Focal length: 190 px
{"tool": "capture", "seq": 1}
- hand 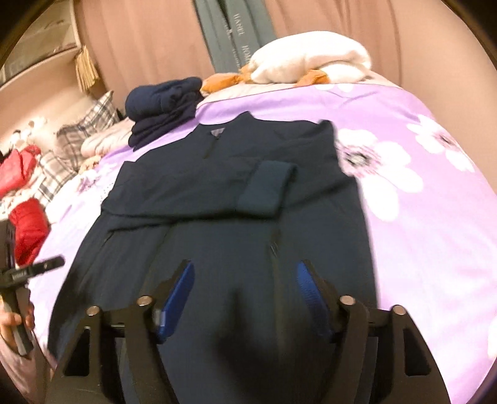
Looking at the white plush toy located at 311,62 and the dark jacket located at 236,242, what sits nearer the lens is the dark jacket.
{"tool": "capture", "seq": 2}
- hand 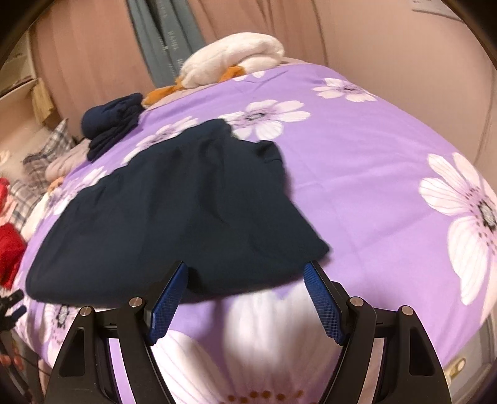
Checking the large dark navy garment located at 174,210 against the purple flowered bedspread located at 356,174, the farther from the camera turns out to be the purple flowered bedspread.
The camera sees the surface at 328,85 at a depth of 47 centimeters.
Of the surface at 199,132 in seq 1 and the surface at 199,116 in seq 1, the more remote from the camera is the surface at 199,116 in seq 1.
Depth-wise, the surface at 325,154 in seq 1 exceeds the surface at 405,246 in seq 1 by 11 centimeters.
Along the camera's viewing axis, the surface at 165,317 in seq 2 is 7 centimeters out.
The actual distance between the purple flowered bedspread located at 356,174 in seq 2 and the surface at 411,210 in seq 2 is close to 8 centimeters.
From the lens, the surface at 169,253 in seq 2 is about 13 centimeters away.
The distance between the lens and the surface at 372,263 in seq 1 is 17 centimeters.
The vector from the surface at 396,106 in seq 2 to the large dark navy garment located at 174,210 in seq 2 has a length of 52 centimeters.
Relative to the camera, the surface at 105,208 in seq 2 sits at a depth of 23 centimeters.
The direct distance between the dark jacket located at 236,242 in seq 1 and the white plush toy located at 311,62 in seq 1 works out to 65 centimeters.
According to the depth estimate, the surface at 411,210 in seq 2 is 14 centimeters from the camera.
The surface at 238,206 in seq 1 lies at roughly 23 centimeters from the camera.
